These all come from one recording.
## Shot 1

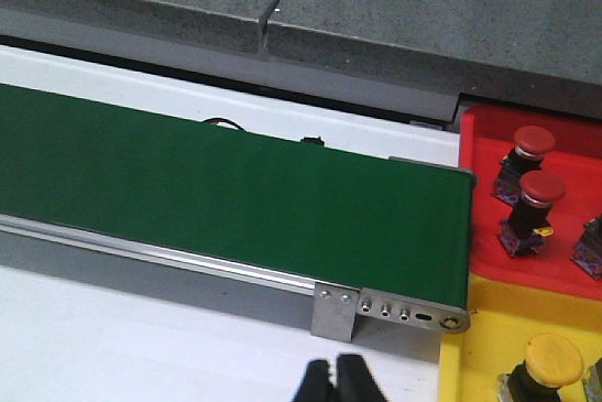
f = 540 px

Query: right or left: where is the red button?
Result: right
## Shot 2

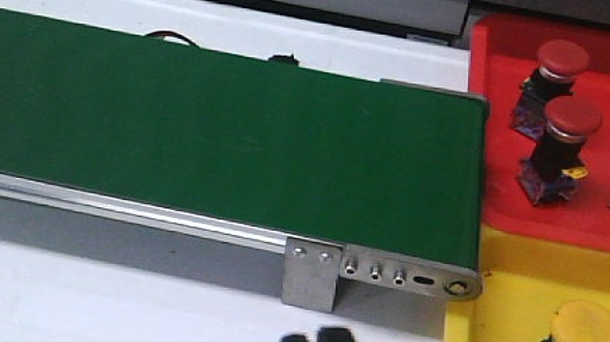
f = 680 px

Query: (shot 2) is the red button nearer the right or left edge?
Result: right
